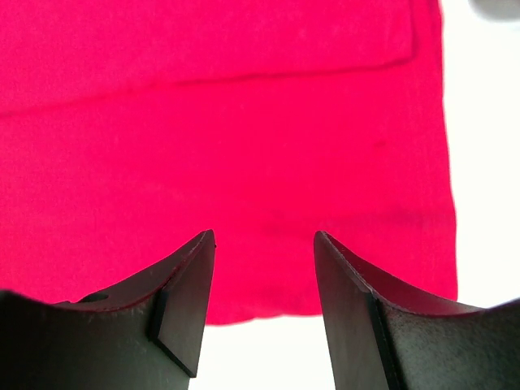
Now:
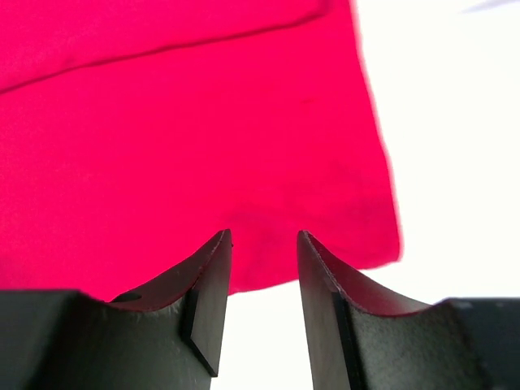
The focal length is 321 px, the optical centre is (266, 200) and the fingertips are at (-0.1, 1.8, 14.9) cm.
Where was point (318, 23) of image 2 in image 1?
[404, 68]
